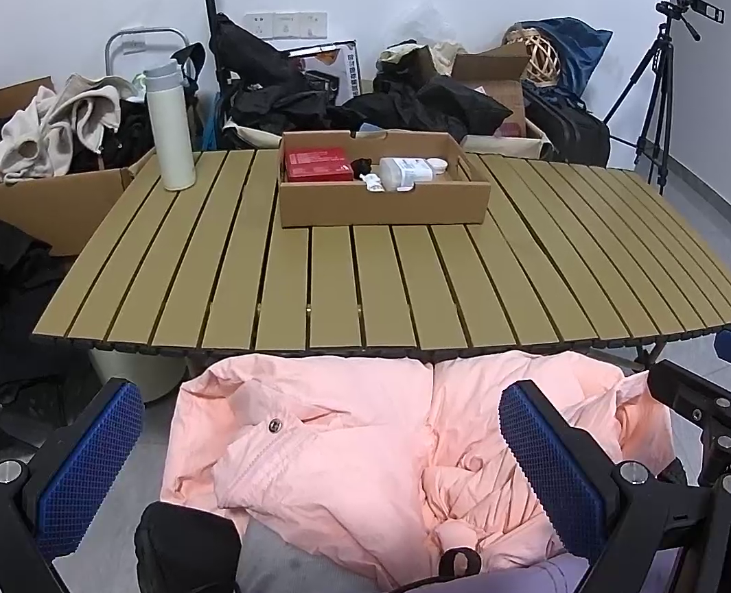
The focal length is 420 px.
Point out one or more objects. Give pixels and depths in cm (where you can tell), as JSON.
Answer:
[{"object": "red box", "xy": [318, 165], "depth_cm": 65.8}, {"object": "shallow cardboard tray", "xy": [385, 208], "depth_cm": 58.7}, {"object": "slatted wooden table", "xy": [392, 291], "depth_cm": 50.4}, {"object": "white thermos", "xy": [170, 126], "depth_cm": 58.4}, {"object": "pink jacket", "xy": [357, 455], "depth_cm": 30.2}, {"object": "white bottle", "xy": [409, 171]}]

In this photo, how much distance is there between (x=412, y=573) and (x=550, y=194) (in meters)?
0.70

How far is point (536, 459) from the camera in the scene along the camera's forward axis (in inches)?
3.70

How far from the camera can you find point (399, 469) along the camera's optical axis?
1.043ft

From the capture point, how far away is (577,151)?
33.81 inches

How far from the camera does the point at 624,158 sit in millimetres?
1304

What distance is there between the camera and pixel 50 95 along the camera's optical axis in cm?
73.2

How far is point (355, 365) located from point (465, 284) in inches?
7.88

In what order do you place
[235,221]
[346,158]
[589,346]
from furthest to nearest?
[346,158], [235,221], [589,346]

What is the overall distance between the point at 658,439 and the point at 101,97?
1028 mm

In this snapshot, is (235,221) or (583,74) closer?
(235,221)

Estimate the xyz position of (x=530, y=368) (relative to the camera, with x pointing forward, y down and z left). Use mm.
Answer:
(402, 74, -167)

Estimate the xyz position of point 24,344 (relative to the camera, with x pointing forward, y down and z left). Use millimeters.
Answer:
(599, 107, 631)

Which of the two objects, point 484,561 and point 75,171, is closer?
point 484,561

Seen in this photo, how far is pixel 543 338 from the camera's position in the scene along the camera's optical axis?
46.2 centimetres

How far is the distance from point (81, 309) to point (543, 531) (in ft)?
1.74

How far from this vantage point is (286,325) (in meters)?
0.45

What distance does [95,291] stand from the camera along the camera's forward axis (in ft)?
1.52
